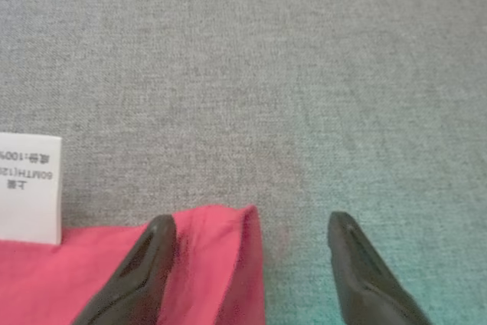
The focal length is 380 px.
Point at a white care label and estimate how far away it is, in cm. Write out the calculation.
Pixel: (15, 163)
Opposite edges: (12, 240), (20, 134)
Apparent size = √((20 − 12)² + (240 − 134)²) = 106 px
Actual size ≈ 3.2 cm
Depth = focal length × actual size ÷ apparent size = 380 × 3.2 ÷ 106 = 11.5 cm
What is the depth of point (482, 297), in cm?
11.3
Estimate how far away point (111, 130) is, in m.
0.133
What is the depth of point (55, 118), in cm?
13.5
